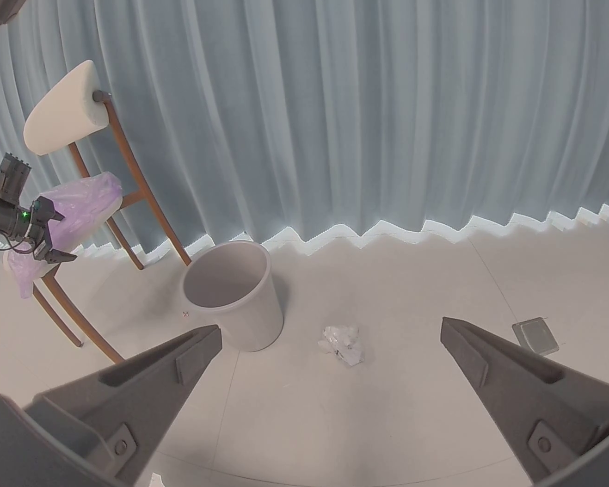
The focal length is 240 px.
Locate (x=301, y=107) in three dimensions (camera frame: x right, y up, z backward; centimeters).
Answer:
(-1.5, 40.4, -65.5)

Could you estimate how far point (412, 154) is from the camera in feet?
2.28

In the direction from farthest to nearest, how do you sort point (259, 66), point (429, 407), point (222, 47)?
point (259, 66)
point (222, 47)
point (429, 407)

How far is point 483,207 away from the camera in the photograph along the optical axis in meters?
0.81

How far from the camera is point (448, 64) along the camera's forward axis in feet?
1.63

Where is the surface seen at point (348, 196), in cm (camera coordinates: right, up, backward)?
(16.3, 17.2, -87.0)

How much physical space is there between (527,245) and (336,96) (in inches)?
36.74

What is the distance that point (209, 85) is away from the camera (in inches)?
22.95

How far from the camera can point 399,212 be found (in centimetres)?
87.8

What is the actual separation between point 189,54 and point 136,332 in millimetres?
933

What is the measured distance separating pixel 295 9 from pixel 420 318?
930 millimetres

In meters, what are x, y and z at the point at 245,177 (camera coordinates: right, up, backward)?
(-0.206, 0.221, -0.803)

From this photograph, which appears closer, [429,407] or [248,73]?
[429,407]

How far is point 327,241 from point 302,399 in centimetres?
59.3

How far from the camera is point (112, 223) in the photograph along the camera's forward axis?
0.85 m

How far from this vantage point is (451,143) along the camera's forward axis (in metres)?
0.66

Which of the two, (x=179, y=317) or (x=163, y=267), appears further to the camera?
(x=163, y=267)

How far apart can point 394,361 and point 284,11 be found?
37.51 inches

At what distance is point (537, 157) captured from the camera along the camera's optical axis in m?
0.61

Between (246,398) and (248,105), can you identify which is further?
(248,105)

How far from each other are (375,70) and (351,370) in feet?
2.67

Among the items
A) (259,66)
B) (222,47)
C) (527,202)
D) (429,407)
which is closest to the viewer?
(429,407)

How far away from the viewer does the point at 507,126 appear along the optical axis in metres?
0.57
